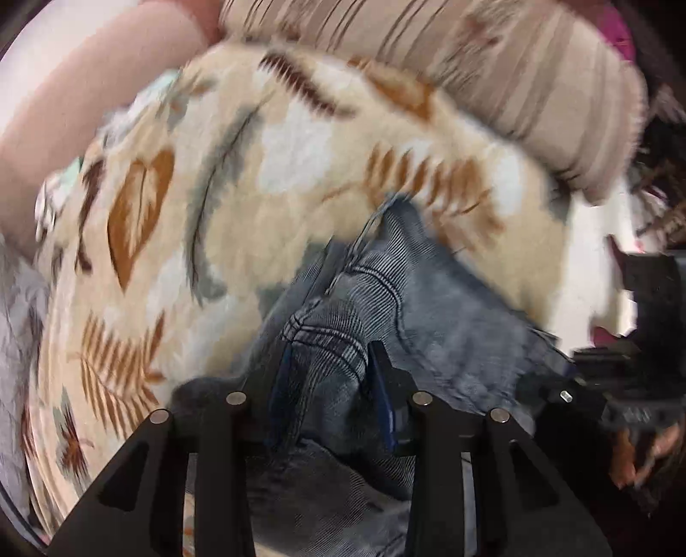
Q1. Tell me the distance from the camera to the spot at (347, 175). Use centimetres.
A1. 22.9 cm.

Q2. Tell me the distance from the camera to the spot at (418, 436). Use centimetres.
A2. 6.0 cm.

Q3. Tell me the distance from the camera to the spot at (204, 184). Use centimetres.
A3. 23.6 cm.

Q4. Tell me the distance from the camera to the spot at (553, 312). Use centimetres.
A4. 18.8 cm.

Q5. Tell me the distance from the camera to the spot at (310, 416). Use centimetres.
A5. 9.3 cm.

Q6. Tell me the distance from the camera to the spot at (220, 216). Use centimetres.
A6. 22.1 cm.

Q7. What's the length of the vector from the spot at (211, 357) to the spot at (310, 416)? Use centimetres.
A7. The distance is about 12.0 cm.

